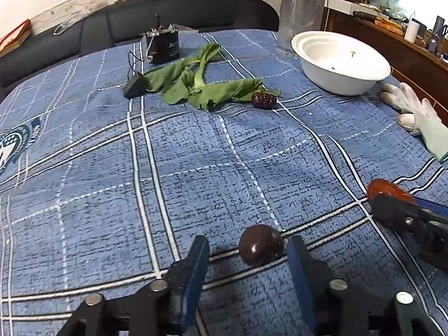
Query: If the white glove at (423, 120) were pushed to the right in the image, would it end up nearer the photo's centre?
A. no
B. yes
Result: A. no
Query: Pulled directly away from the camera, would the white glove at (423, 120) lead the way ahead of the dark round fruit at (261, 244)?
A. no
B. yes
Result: B. yes
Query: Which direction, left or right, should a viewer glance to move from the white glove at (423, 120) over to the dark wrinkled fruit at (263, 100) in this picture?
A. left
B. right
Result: A. left
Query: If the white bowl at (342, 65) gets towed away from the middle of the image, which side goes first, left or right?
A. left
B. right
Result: B. right
